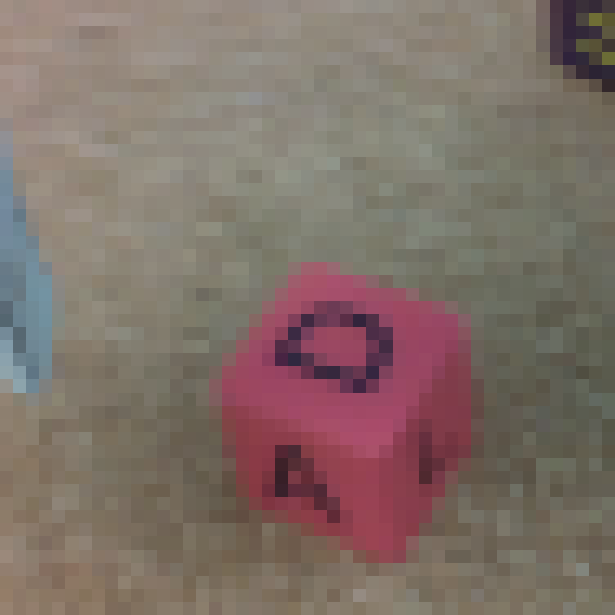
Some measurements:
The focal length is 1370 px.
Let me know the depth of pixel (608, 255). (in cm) 29.0 cm
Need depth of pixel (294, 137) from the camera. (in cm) 32.6 cm
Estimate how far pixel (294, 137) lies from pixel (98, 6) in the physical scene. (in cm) 7.7 cm
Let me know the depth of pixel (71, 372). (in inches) 11.3 in
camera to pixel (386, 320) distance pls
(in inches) 9.6 in
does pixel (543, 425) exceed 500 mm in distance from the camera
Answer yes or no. no
